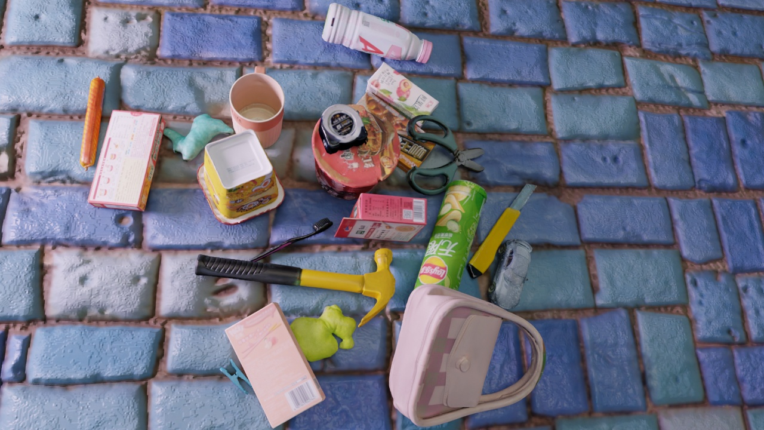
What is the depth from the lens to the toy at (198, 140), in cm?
88.1
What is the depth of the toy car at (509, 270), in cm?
91.2
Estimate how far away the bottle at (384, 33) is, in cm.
98.9
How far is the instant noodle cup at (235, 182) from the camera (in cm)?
82.8
